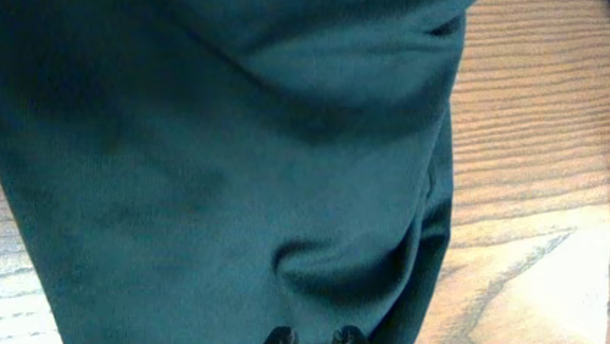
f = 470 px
the spot at pixel 253,308 observed depth:
18.1 cm
the spot at pixel 217,46 depth (from camera):
16.9 cm
spatial distance the spot at pixel 558,197 to the spot at pixel 217,46:
19.4 cm
the spot at pixel 448,173 depth value:
21.4 cm
estimated depth of the spot at pixel 402,102:
19.7 cm
